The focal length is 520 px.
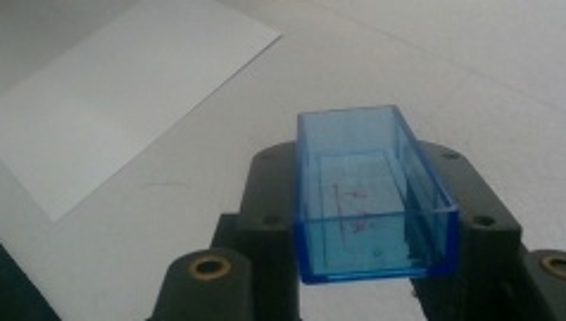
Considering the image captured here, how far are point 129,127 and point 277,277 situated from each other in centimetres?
20.4

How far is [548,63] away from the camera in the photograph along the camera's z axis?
0.767ft

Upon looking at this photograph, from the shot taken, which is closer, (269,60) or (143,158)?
(143,158)

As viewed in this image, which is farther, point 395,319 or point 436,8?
point 436,8

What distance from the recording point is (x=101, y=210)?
237mm

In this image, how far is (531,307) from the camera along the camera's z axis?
0.065 m

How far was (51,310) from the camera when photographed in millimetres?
213

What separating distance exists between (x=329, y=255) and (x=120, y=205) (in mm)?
176

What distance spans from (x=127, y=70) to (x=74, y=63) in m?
0.037

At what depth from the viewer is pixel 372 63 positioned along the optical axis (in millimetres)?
257

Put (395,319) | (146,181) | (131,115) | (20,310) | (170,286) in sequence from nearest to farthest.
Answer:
(170,286) → (395,319) → (20,310) → (146,181) → (131,115)

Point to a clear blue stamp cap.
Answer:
(372,193)

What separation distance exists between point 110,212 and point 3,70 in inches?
5.59

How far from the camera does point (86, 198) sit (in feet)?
0.796

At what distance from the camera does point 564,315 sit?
60mm

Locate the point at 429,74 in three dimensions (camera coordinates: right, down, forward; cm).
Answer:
(7.0, -4.1, 24.4)

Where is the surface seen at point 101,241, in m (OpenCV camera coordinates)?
(-0.078, 0.035, 0.227)

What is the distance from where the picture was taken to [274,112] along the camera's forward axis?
0.250 metres
